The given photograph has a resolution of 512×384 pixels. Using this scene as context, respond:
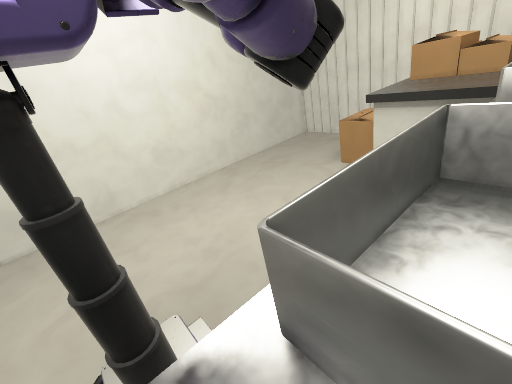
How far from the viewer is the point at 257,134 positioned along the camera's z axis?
4.457m

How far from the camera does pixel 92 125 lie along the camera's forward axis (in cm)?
291.5

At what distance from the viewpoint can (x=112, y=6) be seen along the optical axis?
59.6 cm

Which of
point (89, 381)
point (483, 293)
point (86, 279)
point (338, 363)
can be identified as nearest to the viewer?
point (338, 363)

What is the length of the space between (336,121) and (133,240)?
3.790 metres

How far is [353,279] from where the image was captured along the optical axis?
25.6 cm

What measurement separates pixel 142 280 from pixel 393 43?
410.6 centimetres

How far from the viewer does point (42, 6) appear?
44.4 cm

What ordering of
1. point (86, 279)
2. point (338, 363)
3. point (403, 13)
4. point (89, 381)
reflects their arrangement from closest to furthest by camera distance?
1. point (338, 363)
2. point (86, 279)
3. point (89, 381)
4. point (403, 13)

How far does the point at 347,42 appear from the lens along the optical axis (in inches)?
152.23

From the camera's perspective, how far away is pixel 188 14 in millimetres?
3307

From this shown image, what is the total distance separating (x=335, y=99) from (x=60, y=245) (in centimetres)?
458.3

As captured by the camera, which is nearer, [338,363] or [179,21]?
[338,363]

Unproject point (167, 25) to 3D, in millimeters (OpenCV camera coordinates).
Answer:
(-1108, -2085, 3180)

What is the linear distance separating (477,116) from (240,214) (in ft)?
7.022

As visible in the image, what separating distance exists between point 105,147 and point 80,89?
65.5 centimetres

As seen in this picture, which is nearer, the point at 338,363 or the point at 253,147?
the point at 338,363

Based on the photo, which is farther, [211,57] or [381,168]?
[211,57]

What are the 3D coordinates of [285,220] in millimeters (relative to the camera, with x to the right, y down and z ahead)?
(47, 45, 405)

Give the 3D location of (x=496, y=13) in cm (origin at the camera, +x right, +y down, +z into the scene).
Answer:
(248.5, -184.5, 262.3)

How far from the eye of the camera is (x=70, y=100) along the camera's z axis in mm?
2742

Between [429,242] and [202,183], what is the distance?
3320mm

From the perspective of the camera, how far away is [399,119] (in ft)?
7.220
